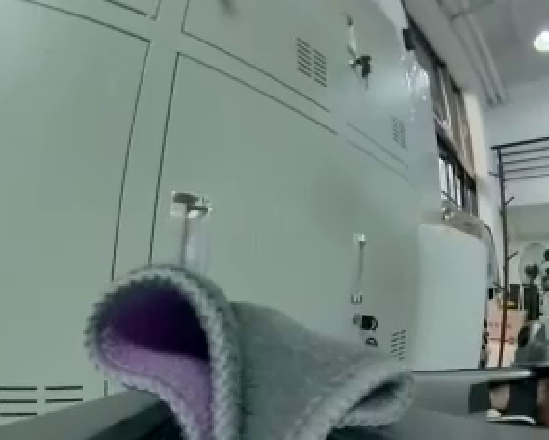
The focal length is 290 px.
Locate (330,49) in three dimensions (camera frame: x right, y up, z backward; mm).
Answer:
(100, 289, -462)

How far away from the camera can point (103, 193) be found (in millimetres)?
204

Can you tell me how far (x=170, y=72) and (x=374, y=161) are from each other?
384mm

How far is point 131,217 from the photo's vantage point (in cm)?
21.9

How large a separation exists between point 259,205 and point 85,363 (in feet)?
0.743

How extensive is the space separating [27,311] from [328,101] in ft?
1.483

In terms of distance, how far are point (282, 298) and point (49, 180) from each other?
0.263 meters

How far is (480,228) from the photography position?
2.362m

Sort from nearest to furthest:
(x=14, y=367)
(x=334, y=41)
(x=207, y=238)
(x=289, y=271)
(x=14, y=367) < (x=207, y=238) < (x=289, y=271) < (x=334, y=41)

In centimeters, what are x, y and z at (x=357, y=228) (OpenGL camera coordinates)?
(12.9, -1.3, -45.2)

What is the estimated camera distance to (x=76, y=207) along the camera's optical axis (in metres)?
0.188

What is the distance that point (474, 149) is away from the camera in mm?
5149

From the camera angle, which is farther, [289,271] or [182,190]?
[289,271]

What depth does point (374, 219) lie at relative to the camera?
495mm

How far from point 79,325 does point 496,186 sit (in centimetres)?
636.8

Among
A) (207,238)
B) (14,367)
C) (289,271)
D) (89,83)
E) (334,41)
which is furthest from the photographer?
(334,41)

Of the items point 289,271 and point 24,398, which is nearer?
point 24,398

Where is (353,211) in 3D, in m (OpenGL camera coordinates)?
(0.122, 0.014, -0.449)

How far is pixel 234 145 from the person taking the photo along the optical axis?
30.0 centimetres

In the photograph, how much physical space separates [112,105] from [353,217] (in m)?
0.359

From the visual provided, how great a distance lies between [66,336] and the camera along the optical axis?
0.568 ft

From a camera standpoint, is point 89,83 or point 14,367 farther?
point 89,83

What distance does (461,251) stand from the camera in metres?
0.705
